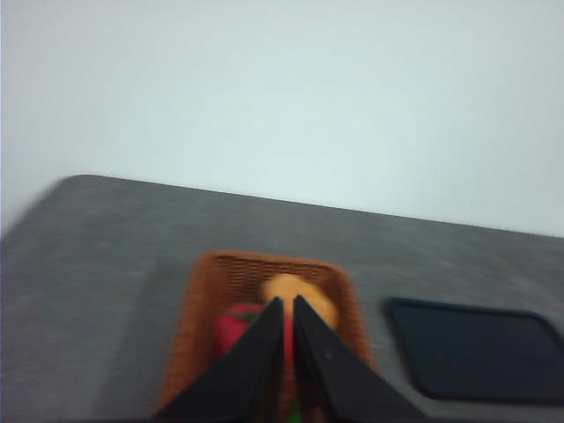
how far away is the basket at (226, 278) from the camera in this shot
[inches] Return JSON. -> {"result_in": 20.2}
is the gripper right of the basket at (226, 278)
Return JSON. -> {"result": true}
